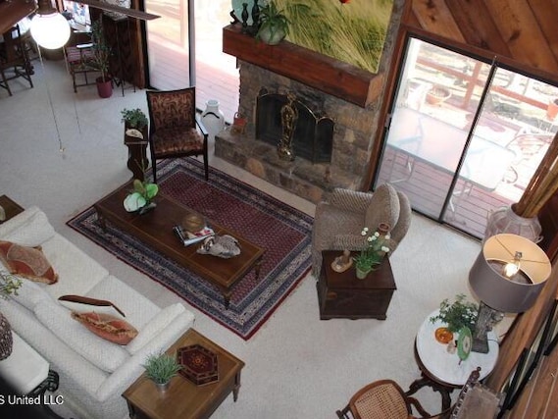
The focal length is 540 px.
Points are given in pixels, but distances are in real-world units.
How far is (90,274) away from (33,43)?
5577 millimetres

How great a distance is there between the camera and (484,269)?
12.6 ft

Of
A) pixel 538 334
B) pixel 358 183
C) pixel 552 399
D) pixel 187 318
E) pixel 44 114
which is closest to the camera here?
pixel 552 399

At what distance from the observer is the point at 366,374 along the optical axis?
509 cm

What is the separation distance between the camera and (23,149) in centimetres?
732

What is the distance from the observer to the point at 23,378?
12.6 ft

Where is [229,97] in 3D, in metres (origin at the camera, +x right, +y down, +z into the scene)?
(-0.78, -1.77, 8.54)

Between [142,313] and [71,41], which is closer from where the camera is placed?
[142,313]

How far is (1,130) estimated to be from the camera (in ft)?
25.0

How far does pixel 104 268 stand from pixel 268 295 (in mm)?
1695

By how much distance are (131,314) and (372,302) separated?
7.63 ft

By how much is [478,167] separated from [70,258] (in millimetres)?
4652

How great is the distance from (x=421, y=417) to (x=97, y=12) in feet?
23.9

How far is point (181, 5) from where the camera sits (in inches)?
303

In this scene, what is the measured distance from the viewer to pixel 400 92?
6.24m

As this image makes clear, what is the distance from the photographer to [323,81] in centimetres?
605

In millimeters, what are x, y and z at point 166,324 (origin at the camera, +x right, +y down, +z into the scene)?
(-934, 951, 4474)

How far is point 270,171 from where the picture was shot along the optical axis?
7086 mm

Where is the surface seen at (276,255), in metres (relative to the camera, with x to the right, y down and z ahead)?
(-0.03, 0.53, 6.21)

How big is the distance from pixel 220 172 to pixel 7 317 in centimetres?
357

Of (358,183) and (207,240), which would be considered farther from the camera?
(358,183)

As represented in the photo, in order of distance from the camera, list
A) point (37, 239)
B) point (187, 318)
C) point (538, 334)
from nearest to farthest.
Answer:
1. point (538, 334)
2. point (187, 318)
3. point (37, 239)

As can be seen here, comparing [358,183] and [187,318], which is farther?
[358,183]
